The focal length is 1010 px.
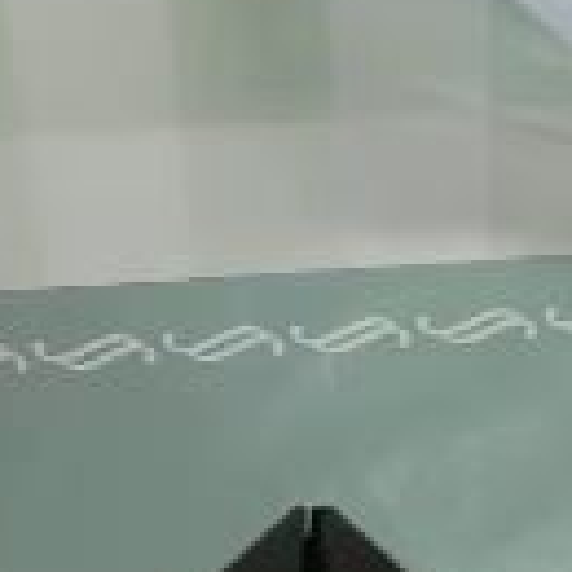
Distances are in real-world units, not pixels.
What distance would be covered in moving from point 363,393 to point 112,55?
0.389ft

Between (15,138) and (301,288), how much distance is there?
8.8 cm

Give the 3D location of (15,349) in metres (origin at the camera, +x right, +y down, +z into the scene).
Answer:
(-0.078, 0.018, 0.290)

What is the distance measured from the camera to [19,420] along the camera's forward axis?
0.969 ft

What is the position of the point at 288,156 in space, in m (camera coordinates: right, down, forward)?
(0.001, -0.035, 0.279)

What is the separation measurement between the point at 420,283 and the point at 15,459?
0.130 metres

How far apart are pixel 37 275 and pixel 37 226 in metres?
0.014

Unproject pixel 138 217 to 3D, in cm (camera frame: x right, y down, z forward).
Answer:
(-4.1, -1.9, 28.1)

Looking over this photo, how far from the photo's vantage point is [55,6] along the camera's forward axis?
266 millimetres

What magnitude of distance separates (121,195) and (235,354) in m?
0.056

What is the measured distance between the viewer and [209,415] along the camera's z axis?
298mm

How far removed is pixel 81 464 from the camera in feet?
0.984

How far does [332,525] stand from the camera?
181 mm

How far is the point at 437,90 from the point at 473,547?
0.466 ft

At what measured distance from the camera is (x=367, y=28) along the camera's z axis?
0.271 m

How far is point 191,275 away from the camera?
28.6 centimetres

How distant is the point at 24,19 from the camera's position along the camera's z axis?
267 mm

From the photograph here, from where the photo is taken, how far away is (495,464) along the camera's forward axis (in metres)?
0.306
